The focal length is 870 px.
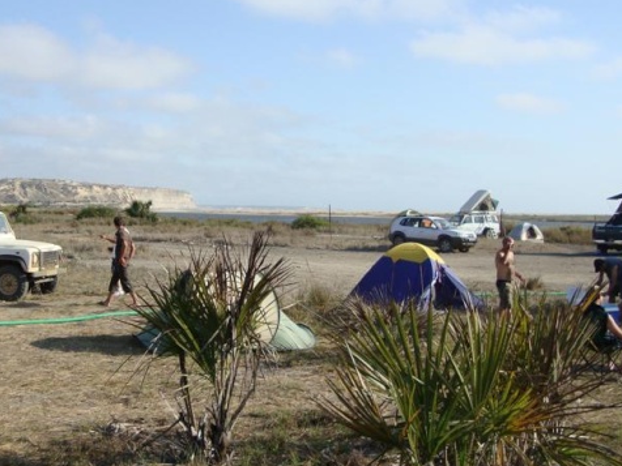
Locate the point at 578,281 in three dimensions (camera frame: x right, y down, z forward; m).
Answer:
(6.80, 1.24, 22.79)

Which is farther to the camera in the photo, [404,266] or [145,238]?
[145,238]

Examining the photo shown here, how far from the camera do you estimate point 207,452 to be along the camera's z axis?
6378mm

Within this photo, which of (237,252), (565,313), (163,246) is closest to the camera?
(565,313)

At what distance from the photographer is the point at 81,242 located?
3175 cm

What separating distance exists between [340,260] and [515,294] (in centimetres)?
2354

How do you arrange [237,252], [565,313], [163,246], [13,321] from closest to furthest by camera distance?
[565,313]
[237,252]
[13,321]
[163,246]

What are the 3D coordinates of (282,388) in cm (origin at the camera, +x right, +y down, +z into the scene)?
(-31, 169, 940)

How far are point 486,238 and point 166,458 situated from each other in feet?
126

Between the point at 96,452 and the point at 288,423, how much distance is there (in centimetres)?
185

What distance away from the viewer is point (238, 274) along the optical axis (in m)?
6.28

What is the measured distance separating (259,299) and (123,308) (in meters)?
9.15

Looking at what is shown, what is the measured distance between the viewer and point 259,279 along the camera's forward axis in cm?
644

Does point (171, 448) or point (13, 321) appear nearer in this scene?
point (171, 448)

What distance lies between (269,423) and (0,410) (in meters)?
2.59

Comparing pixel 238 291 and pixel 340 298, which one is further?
pixel 340 298

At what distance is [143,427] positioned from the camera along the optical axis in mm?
7346

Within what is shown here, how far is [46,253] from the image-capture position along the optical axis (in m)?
16.5

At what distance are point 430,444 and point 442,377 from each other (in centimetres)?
37

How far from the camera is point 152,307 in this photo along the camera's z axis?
6.37m

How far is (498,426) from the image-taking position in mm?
4801

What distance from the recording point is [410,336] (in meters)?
5.20

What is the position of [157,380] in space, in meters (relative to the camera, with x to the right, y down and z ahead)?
(-1.72, 1.66, 9.60)
